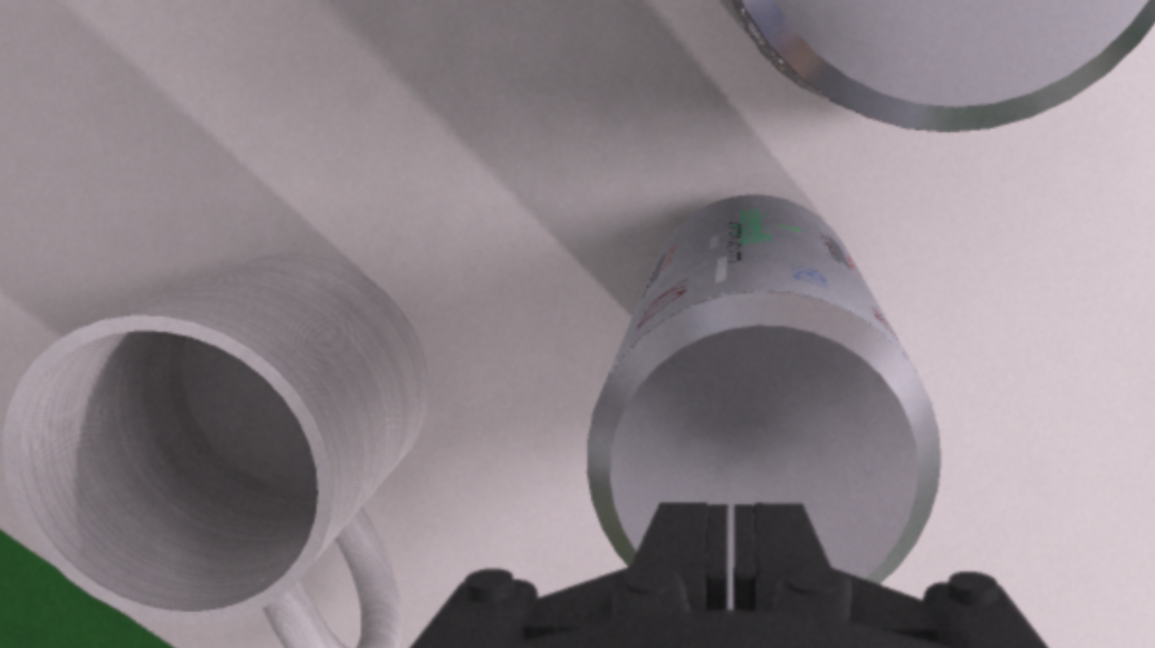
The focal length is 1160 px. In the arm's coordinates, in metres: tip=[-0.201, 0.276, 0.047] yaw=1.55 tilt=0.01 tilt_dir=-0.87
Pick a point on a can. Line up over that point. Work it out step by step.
Can: pixel (766, 392)
Spot straight below the gripper: (732, 482)
Gap right in the image: about 0.005 m
Gap up in the image: about 0.013 m
Image right, in the arm's axes = (cos(yaw), sin(yaw)) = (cos(1.55), sin(1.55)) = (0.021, 1.000)
Image up, in the arm's axes = (-sin(yaw), cos(yaw)) = (-1.000, 0.021)
Move = gap right * image right + gap up * image up = 0.005 * (0.021, 1.000) + 0.013 * (-1.000, 0.021) = (-0.013, 0.005) m
New position = tip + move = (-0.201, 0.276) + (-0.013, 0.005) = (-0.214, 0.281) m
Distance to move = sqrt((-0.013)^2 + 0.005^2) = 0.014 m
Lined up before moving (within 0.02 m)? 0.014 < 0.02, so yes
